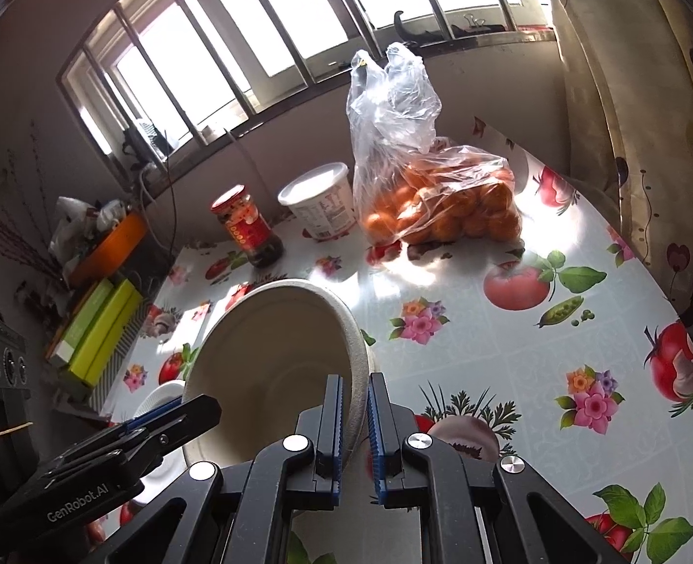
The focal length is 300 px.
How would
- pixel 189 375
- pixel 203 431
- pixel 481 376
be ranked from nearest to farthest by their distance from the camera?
pixel 203 431 < pixel 189 375 < pixel 481 376

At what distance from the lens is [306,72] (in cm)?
47.9

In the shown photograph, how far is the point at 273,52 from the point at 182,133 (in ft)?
0.950

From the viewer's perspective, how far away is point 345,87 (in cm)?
48.8

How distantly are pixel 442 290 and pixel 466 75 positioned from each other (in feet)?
1.433

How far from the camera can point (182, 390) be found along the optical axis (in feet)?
1.062

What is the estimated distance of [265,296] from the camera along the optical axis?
0.589 ft

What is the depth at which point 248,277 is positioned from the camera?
1.656 feet

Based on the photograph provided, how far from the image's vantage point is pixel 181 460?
25.7cm

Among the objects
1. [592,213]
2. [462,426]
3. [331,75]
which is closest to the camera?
[462,426]

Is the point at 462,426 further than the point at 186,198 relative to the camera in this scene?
No

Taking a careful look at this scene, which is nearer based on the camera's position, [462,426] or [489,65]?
[462,426]

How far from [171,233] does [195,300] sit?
0.979 ft

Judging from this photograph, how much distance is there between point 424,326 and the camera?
0.279 metres

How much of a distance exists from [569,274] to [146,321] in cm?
68.1

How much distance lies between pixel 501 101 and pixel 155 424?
666 mm

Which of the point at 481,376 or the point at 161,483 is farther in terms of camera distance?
the point at 161,483

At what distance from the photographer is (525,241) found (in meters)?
0.298

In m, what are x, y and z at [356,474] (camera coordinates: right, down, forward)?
(0.008, 0.149, 0.200)

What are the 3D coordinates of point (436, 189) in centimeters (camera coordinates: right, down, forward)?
(10.6, -11.0, 33.2)

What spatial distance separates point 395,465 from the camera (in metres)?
0.070

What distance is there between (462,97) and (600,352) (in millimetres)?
495

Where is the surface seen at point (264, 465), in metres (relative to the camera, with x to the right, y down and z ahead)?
(-0.021, 0.047, 0.065)
